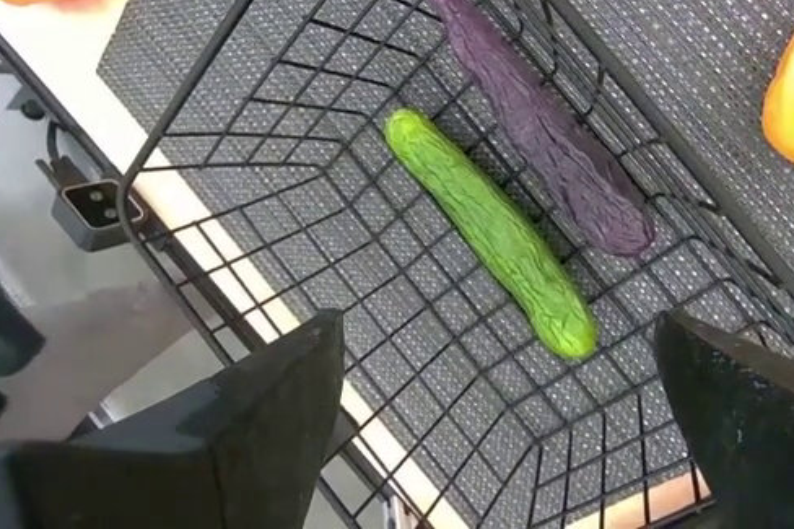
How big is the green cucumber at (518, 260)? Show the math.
Real size ≈ 16.5 cm
Edges: (400, 110), (592, 353)
Size in the image = √((592 − 400)² + (353 − 110)²) = 310 px
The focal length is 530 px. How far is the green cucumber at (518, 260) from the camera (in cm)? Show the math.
Depth = focal length × real size ÷ size in the image = 530 × 16.5 ÷ 310 = 28.2 cm
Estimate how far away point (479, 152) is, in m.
0.310
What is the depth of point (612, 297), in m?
0.303
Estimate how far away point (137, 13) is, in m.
0.382
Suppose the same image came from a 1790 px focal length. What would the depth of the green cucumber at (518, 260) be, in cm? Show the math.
Depth = focal length × real size ÷ size in the image = 1790 × 16.5 ÷ 310 = 95.3 cm
